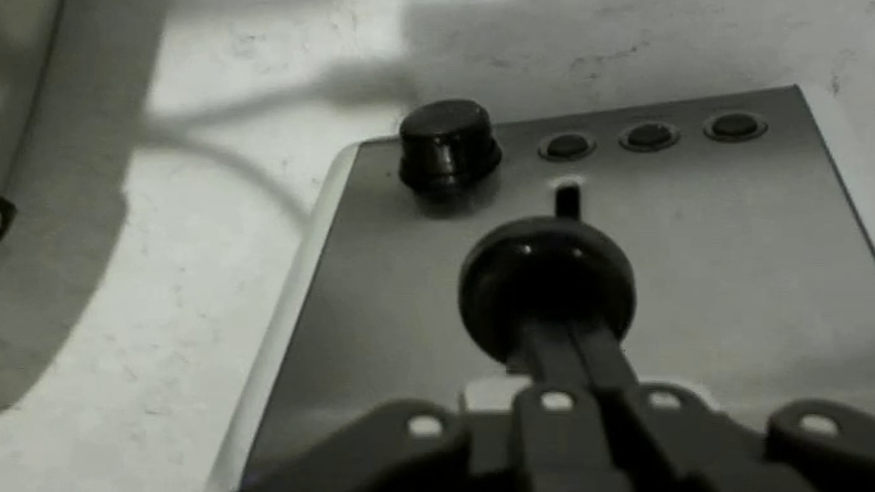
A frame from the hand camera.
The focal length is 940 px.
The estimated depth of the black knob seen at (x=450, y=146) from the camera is 255 mm.
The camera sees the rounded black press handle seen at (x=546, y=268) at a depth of 163 mm.
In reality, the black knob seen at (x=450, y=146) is 27 mm wide.
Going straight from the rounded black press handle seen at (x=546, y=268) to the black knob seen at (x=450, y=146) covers 98 mm.
